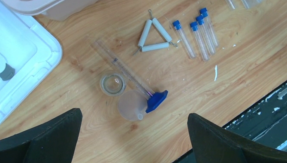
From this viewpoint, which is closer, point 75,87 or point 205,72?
point 75,87

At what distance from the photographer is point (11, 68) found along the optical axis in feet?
1.076

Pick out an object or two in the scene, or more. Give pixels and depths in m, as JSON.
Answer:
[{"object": "counter", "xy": [250, 50], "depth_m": 0.418}]

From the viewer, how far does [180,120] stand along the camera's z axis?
0.397 m

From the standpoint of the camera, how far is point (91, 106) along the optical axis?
362 millimetres

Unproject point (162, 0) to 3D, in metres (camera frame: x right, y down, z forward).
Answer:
(0.037, -0.160, 0.377)

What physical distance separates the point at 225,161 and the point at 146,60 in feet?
0.994

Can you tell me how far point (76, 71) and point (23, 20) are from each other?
0.128 meters

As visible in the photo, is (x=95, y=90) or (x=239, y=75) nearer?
(x=95, y=90)

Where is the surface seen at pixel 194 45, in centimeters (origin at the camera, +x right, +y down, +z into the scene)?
(10.6, -7.5, 39.3)

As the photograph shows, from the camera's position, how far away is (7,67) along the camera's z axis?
32.7cm

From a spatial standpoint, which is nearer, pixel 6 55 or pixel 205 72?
pixel 6 55

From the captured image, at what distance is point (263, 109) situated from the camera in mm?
432

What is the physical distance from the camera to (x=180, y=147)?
0.401 m

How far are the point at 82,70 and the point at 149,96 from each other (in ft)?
0.461

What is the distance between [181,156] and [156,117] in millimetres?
111

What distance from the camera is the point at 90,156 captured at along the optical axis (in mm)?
366

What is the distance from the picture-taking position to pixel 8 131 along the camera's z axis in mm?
335
